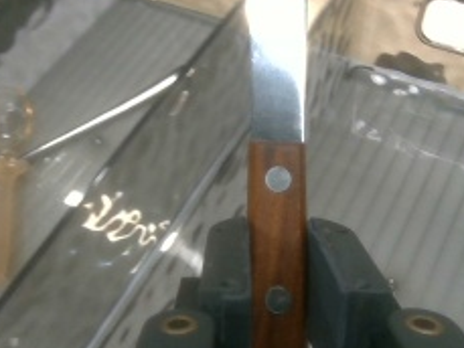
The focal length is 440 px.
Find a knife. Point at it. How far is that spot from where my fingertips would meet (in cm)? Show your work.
Where the fingertips would meet: pixel (273, 250), depth ≈ 11.2 cm
Knife: pixel (270, 160), depth ≈ 8.8 cm
Ahead = object depth - fingertip depth = 8.8 - 11.2 = -2.4 cm
Right of the fingertips ≈ -0.2 cm
Down from the fingertips ≈ -1.9 cm
Distance = √(ahead² + right² + down²) = √((-2.4)² + (-0.2)² + (-1.9)²) = 3.1 cm
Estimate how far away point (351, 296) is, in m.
0.068
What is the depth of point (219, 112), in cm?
23.4
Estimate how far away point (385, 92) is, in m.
0.264
